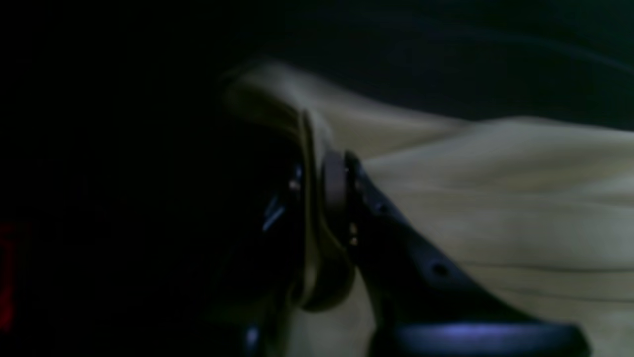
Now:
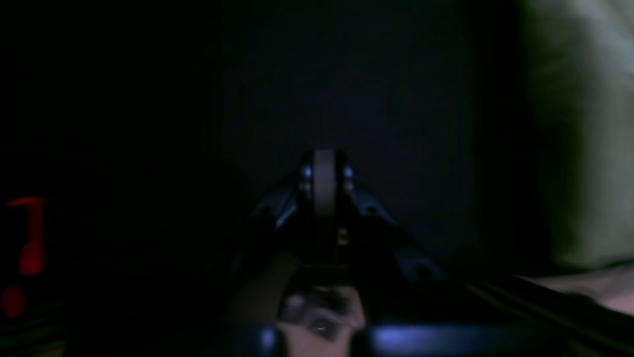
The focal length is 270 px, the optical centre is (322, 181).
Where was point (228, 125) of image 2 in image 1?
[259, 189]
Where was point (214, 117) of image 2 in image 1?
[243, 177]
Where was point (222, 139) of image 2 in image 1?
[248, 205]
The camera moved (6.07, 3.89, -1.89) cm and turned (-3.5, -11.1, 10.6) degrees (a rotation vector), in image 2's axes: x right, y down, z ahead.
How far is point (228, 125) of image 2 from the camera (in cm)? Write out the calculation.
Match in image 1: (259, 189)
Lens distortion: small
Corrected for the turn = (259, 189) rotated by (3.5, 11.1, -10.6) degrees = (313, 179)
Parallax in x = 313 − 228 = 85 px
Pixels from centre = 313 − 322 = -9 px
Depth = (focal length × move right − pixels from centre × move ahead) / parallax = (270 × 6.07 − (-9) × (-1.89)) / 85 = (1638.9 − 17.01) / 85 = 1621.89 / 85 = 19.1 cm
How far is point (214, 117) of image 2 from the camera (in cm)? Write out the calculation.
Match in image 1: (243, 177)
Lens distortion: small
Corrected for the turn = (243, 177) rotated by (3.5, 11.1, -10.6) degrees = (296, 170)
Parallax in x = 296 − 214 = 82 px
Pixels from centre = 296 − 322 = -26 px
Depth = (focal length × move right − pixels from centre × move ahead) / parallax = (270 × 6.07 − (-26) × (-1.89)) / 82 = (1638.9 − 49.14) / 82 = 1589.76 / 82 = 19.4 cm
